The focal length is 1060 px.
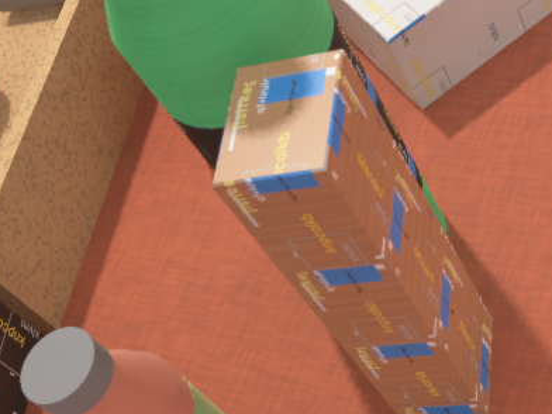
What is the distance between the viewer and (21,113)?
579 mm

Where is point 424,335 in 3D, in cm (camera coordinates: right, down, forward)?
(5.5, 4.8, 39.3)

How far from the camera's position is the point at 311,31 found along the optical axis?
1.264 ft

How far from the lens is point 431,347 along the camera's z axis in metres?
0.400

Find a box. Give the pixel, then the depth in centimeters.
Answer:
(355, 234), 34.1 centimeters

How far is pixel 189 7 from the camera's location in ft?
1.174

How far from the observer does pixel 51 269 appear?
58.3 cm

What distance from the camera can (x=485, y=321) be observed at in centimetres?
46.2

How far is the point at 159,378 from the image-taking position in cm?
40.7

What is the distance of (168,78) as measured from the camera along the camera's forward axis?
0.379 meters
